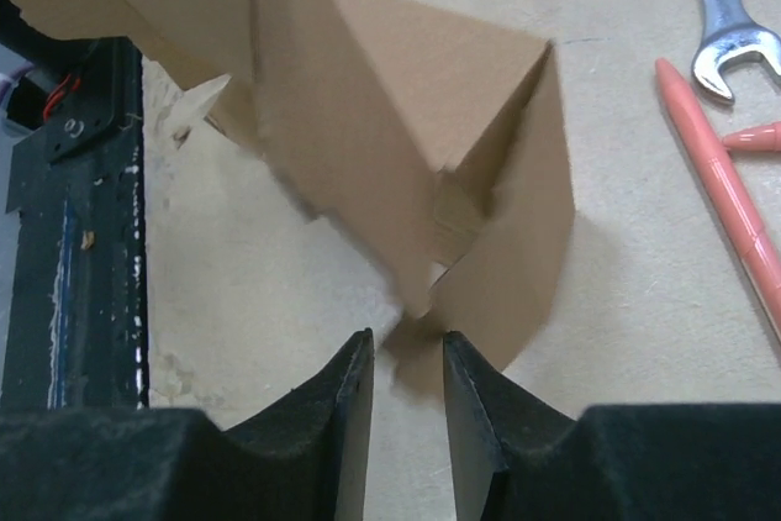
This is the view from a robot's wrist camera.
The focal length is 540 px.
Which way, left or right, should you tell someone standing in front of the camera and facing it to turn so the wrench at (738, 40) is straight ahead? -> Left.
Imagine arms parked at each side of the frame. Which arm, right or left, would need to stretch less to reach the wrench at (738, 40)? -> Right.
